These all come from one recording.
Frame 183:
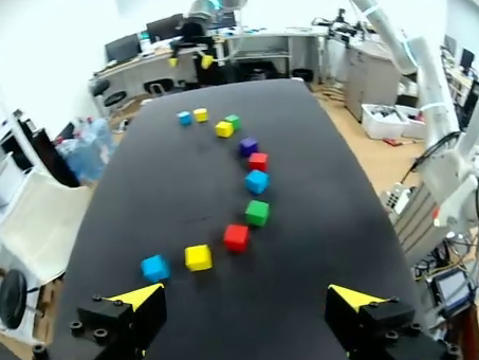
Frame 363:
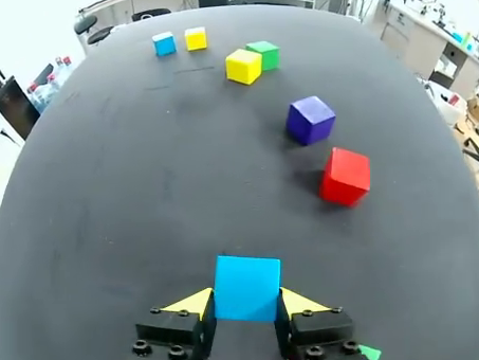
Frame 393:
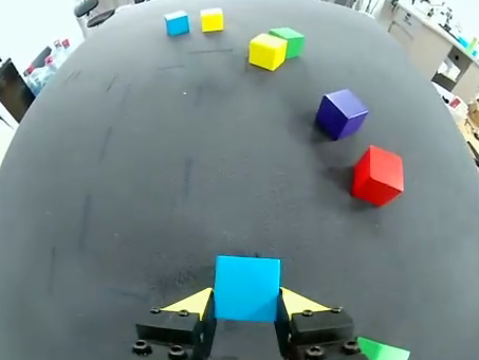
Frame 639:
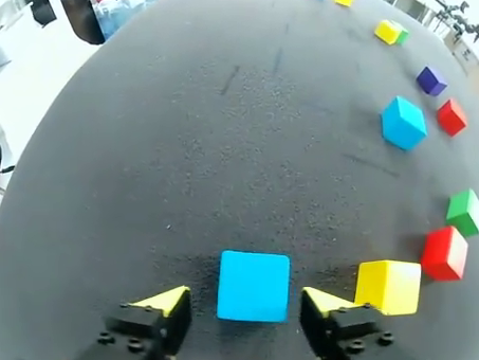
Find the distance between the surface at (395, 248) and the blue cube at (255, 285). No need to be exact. About 0.11 meters.
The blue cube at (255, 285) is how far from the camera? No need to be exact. About 0.09 meters.
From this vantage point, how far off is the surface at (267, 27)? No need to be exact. About 0.22 meters.
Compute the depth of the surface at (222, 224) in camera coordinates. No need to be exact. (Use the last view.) About 0.13 meters.
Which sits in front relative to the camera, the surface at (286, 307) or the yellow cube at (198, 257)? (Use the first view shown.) The surface at (286, 307).
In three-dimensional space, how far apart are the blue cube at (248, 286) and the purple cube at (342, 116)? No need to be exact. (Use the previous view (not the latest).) About 0.14 meters.
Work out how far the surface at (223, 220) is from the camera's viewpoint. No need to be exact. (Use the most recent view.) About 0.13 meters.
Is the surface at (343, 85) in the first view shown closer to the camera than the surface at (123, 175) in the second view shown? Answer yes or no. No.
